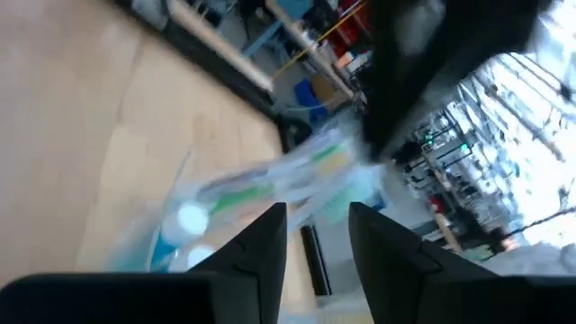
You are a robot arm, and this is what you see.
1. How far does the camera sit from the spot at [509, 150]?
(1) 409cm
(2) 254cm
(1) 409cm
2. How far off is the spot at [139, 235] from whoever took this picture?
(1) 25cm
(2) 13cm
(3) 48cm
(1) 25cm
3. Which of the spot at [112, 167] and the spot at [481, 20] is at the front, depth-wise?
(1) the spot at [481, 20]
(2) the spot at [112, 167]
(1) the spot at [481, 20]
